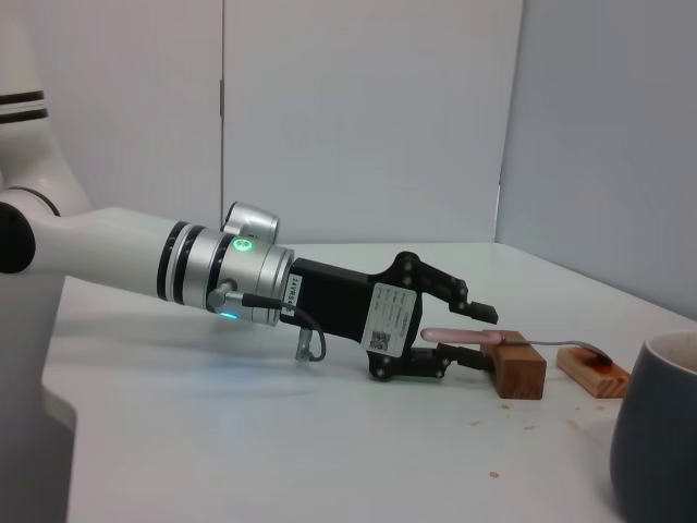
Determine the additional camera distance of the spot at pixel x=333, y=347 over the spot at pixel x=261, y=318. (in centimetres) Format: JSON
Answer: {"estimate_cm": 8.0}
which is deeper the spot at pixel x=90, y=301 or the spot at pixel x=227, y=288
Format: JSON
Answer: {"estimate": "spot at pixel x=90, y=301"}
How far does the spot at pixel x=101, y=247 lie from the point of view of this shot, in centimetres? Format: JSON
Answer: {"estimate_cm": 43.7}
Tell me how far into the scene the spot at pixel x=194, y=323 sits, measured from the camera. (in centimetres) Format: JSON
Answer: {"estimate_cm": 56.3}
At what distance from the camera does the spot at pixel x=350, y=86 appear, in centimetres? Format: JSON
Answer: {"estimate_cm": 86.2}
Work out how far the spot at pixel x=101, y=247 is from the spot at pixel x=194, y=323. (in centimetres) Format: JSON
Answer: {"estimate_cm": 14.3}
